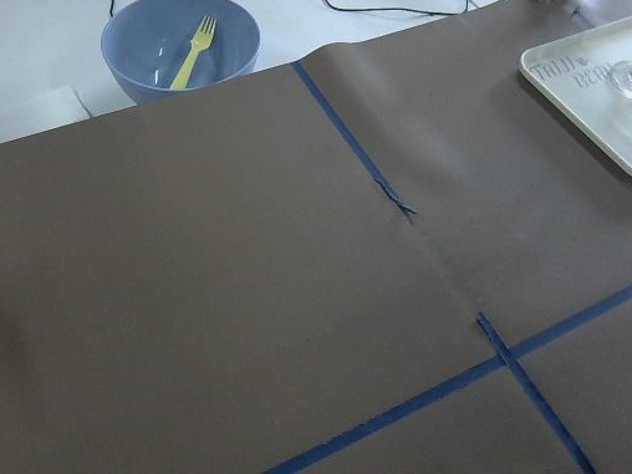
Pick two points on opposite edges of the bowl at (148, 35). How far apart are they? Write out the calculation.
Actual size ≈ 19.4 cm
Edges: (106, 61), (254, 19)
Size in the image = sqrt((254 - 106)^2 + (61 - 19)^2) = 154 px
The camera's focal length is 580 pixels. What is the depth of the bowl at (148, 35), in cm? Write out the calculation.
Depth = focal length * actual size / size in the image = 580 * 19.4 / 154 = 73.1 cm
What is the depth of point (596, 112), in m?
0.66
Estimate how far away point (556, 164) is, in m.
0.61
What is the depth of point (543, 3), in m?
0.78
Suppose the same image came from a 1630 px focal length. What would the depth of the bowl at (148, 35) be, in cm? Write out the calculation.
Depth = focal length * actual size / size in the image = 1630 * 19.4 / 154 = 205.3 cm
